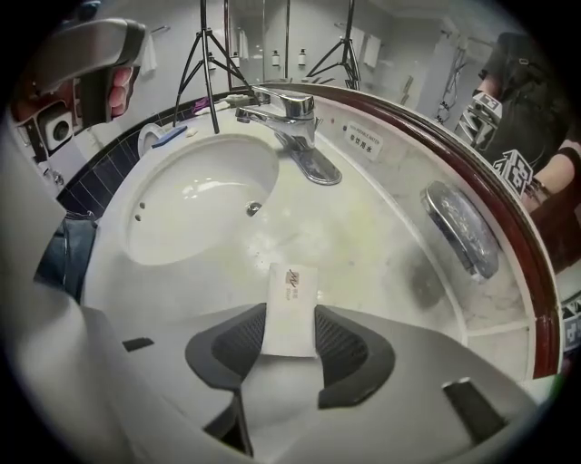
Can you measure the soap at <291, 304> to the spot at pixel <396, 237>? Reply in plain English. Measured in 3D, the distance from the soap at <291, 304> to the spot at pixel <396, 237> is 6.5 inches.
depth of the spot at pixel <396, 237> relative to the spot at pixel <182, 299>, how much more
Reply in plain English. Relative to the camera, the spot at pixel <396, 237> is deeper than the spot at pixel <182, 299> by 2.2 inches.
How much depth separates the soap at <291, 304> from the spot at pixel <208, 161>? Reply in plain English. The spot at pixel <208, 161> is farther from the camera than the soap at <291, 304> by 9.8 inches.
